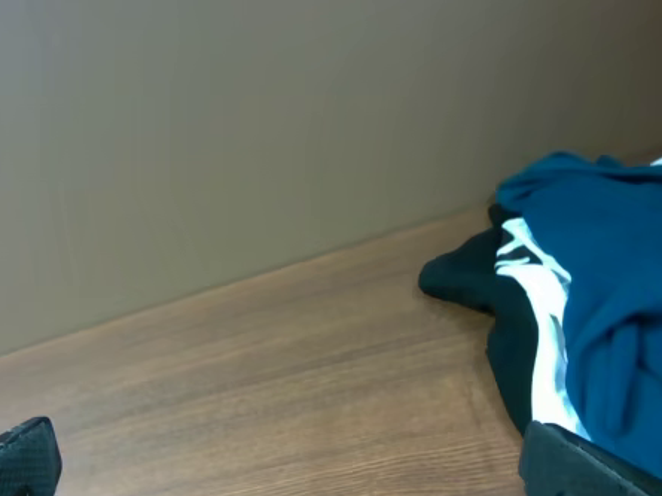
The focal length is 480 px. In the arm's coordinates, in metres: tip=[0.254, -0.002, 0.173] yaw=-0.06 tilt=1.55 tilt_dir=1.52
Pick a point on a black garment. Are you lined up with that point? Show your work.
Black garment: pixel (458, 280)
Going straight down, the gripper lands: below the image
Error right in the image ≈ 0.091 m
Error up in the image ≈ 0.320 m
Image right, in the arm's axes = (cos(yaw), sin(yaw)) = (cos(-0.06), sin(-0.06)) = (0.998, -0.060)
Image up, in the arm's axes = (-sin(yaw), cos(yaw)) = (0.060, 0.998)
Move = error right * image right + error up * image up = 0.091 * (0.998, -0.060) + 0.320 * (0.060, 0.998) = (0.110, 0.314) m
Goal = tip + move = (0.254, -0.002) + (0.110, 0.314) = (0.364, 0.312) m
Distance to move = sqrt(0.110^2 + 0.314^2) = 0.333 m
Lined up (within 0.02 m)? 0.333 >= 0.02, so no
